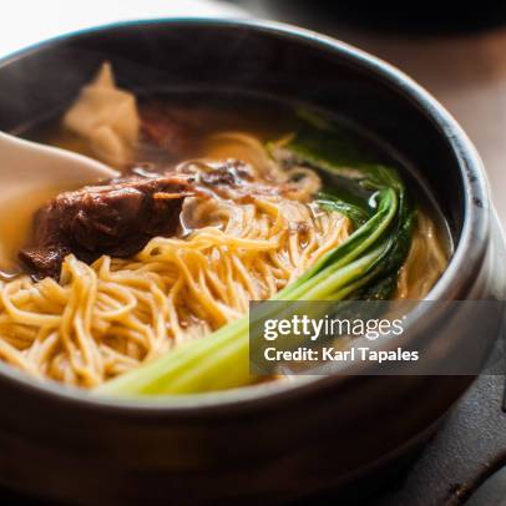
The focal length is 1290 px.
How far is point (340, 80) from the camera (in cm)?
40.1
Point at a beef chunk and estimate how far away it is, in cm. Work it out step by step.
Location: (105, 221)
Opposite edges: (20, 252), (192, 188)
Size in pixels = sqrt((192 - 20)^2 + (252 - 188)^2) = 184 px
Physical size ≈ 5.4 cm
Depth = focal length * physical size / size in pixels = 1290 * 5.4 / 184 = 37.9 cm
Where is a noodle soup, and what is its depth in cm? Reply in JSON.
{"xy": [185, 238], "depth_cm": 38.5}
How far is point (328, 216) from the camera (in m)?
0.392
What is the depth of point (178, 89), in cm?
44.0
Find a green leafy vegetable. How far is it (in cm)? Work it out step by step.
Location: (323, 278)
Opposite edges: (176, 393), (393, 168)
Size in pixels = sqrt((393 - 176)^2 + (393 - 168)^2) = 313 px
Physical size ≈ 8.8 cm
Depth = focal length * physical size / size in pixels = 1290 * 8.8 / 313 = 36.3 cm
